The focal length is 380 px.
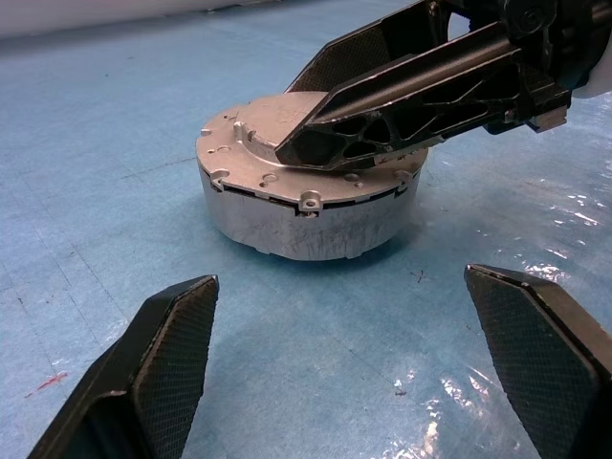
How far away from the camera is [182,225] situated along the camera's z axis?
6.77 inches

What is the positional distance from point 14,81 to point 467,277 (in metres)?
0.352

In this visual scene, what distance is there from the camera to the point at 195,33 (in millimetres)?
401

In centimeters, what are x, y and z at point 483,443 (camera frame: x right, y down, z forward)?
(5.0, 6.0, 10.6)

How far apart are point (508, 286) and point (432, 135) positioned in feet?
0.154

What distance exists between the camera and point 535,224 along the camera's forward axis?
179mm

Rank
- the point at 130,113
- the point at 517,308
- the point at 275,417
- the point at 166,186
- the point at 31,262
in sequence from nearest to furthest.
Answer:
the point at 517,308, the point at 275,417, the point at 31,262, the point at 166,186, the point at 130,113

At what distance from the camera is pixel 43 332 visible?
0.418 ft

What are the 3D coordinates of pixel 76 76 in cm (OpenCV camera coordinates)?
(-18.7, -12.7, 30.4)

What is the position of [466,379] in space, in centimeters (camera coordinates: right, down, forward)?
(5.1, 4.7, 12.0)

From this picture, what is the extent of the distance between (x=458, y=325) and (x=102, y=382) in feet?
0.376

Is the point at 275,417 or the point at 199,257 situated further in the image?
the point at 199,257

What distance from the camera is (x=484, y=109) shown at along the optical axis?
0.341ft

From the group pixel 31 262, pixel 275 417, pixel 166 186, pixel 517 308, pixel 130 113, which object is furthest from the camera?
pixel 130 113

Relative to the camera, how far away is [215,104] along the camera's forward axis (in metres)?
0.271

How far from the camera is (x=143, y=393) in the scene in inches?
2.43

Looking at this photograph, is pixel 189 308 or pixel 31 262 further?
pixel 31 262

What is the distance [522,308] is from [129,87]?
12.09 inches

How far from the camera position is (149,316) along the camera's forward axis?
7.5 centimetres

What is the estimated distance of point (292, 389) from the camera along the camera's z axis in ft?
0.378

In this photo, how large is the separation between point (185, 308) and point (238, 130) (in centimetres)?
9.0

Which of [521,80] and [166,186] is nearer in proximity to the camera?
[521,80]

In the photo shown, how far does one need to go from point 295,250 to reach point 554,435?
0.300 feet
